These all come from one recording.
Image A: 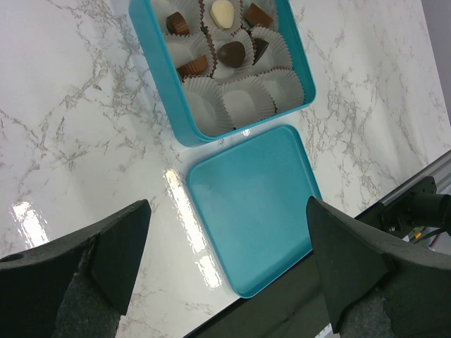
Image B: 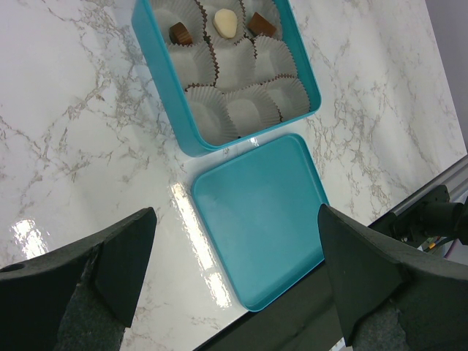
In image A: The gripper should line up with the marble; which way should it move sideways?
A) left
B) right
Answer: A) left
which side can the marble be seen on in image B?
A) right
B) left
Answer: B) left
